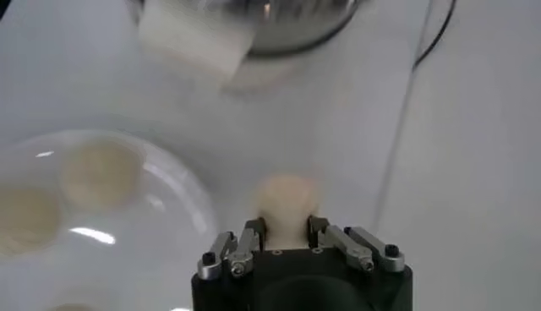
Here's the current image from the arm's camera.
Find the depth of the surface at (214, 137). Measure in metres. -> I'd say 0.436 m.
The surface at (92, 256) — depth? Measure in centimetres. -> Around 37.1 cm.
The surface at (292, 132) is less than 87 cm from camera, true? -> yes
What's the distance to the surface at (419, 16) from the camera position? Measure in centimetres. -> The depth is 56.7 cm.
